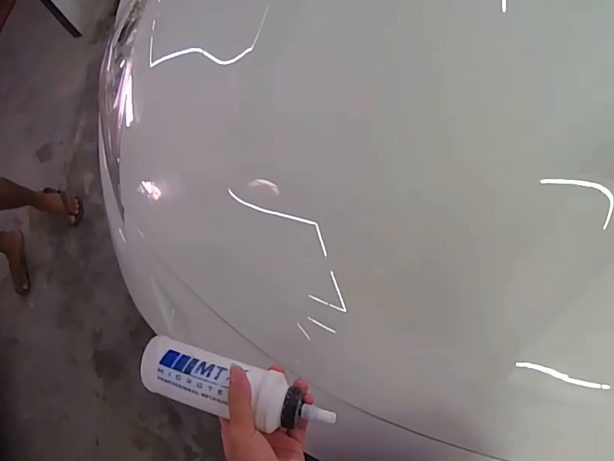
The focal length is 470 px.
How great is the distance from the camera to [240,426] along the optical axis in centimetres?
39.5

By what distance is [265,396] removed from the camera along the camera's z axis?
1.357ft

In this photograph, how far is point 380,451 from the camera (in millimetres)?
746

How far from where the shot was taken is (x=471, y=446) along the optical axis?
2.112 feet

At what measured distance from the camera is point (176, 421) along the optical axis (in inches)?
58.94

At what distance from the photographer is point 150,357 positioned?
17.48 inches

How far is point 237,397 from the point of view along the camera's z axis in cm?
40.4

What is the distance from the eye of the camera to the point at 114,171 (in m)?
0.88

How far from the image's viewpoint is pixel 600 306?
52.6cm
